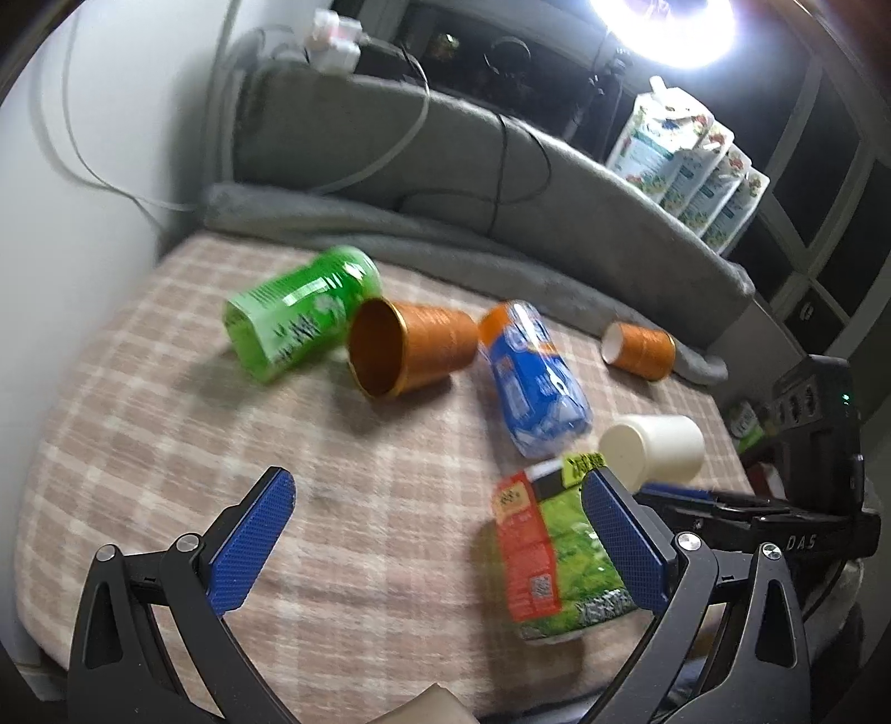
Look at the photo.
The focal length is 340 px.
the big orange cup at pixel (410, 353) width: 5.9 centimetres
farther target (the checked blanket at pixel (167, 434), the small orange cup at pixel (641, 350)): the small orange cup
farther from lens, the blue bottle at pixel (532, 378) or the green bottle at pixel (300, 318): the blue bottle
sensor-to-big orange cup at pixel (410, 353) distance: 20.8 centimetres
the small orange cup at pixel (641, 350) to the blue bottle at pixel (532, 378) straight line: 21.6 centimetres
